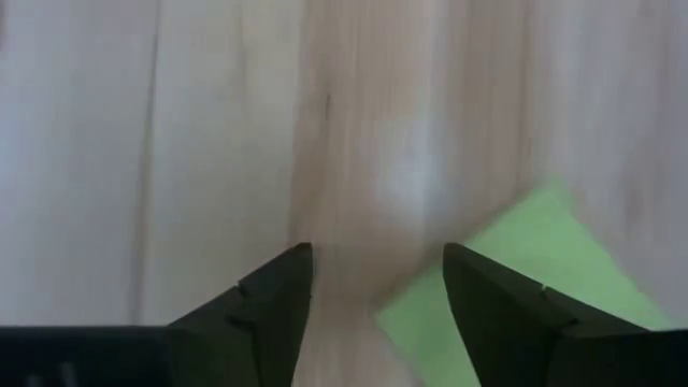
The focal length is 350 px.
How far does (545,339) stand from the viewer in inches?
2.37

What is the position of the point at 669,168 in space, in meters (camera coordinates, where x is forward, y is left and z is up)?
(0.116, -0.109, 0.010)

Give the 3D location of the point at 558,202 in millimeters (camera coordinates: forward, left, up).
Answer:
(112, -69, -2)

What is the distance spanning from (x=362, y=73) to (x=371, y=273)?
0.06 meters

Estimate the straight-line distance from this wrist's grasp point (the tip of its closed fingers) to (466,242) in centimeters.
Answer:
2.7

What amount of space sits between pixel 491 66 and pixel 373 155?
47mm

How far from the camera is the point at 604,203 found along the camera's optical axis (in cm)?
11.4

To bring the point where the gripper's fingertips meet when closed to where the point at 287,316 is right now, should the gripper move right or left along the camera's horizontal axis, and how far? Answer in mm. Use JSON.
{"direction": "left", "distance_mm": 24}

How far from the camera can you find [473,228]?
11.0 cm

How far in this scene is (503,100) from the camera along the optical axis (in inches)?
4.31

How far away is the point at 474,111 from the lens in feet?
0.36

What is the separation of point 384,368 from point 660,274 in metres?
0.10

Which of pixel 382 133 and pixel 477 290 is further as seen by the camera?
pixel 382 133

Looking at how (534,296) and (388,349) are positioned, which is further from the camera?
(388,349)

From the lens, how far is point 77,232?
9.7 cm

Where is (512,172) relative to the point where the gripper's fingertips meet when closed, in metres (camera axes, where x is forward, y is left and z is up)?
(0.001, -0.042, 0.026)

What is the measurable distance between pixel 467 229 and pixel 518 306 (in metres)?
0.04

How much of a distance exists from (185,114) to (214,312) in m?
0.06

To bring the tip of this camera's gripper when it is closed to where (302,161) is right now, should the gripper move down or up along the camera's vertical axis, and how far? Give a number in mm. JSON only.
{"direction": "up", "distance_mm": 29}

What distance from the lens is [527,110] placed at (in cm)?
11.0

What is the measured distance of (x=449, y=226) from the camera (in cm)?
10.9

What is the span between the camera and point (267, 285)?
74mm

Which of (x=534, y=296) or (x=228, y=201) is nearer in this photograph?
(x=534, y=296)

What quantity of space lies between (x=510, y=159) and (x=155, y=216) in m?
0.11

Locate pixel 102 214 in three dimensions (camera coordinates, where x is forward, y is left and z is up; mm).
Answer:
(98, 69, -5)
